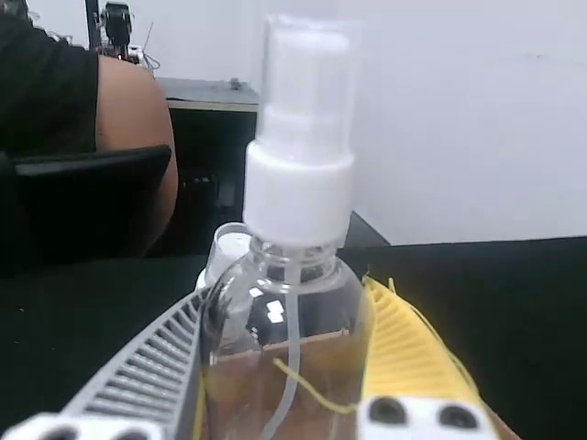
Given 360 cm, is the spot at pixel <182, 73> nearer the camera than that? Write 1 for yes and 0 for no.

1

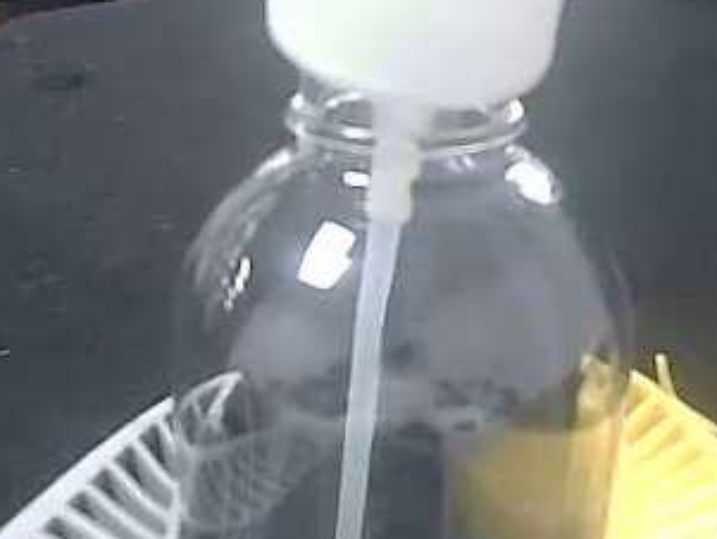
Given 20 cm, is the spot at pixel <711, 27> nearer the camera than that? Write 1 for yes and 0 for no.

0

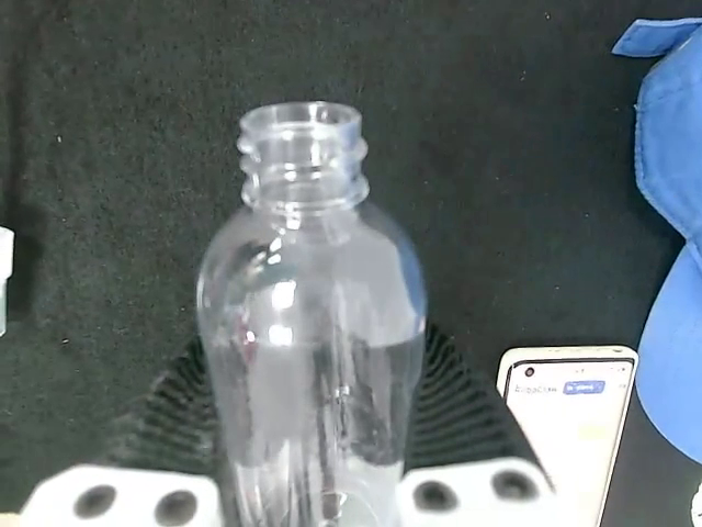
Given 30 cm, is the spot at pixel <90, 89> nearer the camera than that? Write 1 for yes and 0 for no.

1

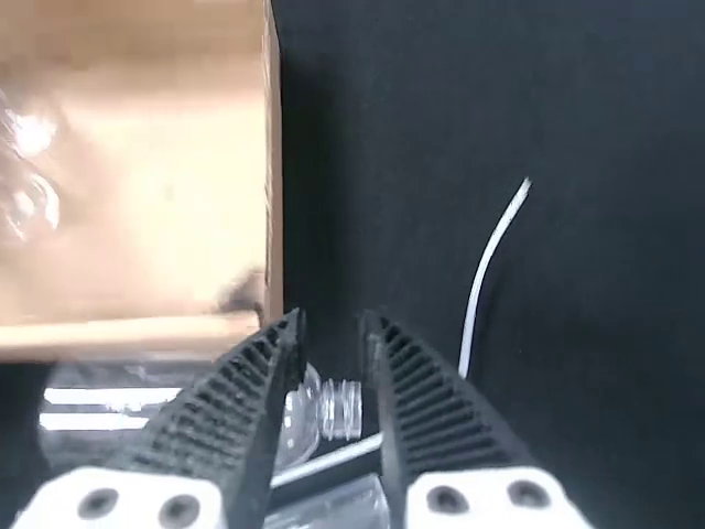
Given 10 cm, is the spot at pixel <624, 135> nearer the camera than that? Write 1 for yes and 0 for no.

0

